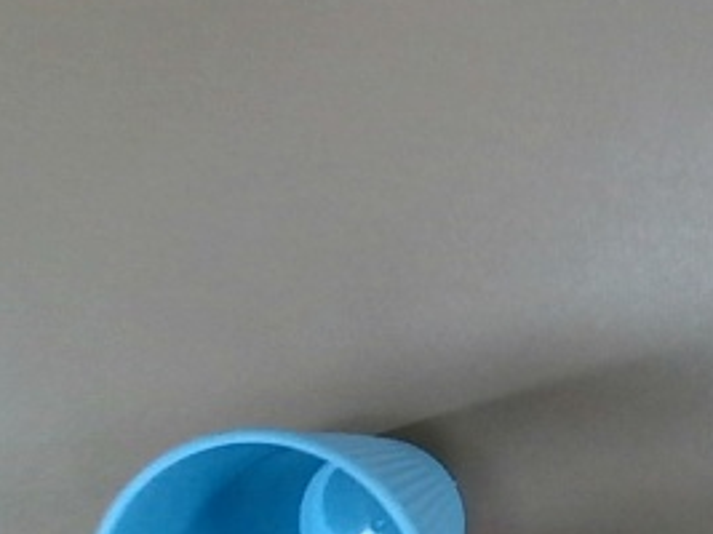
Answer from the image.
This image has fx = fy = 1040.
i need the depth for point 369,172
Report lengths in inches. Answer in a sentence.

Looking through the camera, point 369,172 is about 13.8 inches away.

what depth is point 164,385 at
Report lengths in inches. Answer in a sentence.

The camera sees point 164,385 at a depth of 14.4 inches.

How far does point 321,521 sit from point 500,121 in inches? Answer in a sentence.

The 3D distance between point 500,121 and point 321,521 comes to 5.7 inches.

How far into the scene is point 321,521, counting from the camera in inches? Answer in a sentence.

Measured from the camera, point 321,521 is 13.8 inches away.

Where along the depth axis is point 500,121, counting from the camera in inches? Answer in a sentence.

The scene depth at point 500,121 is 13.3 inches.

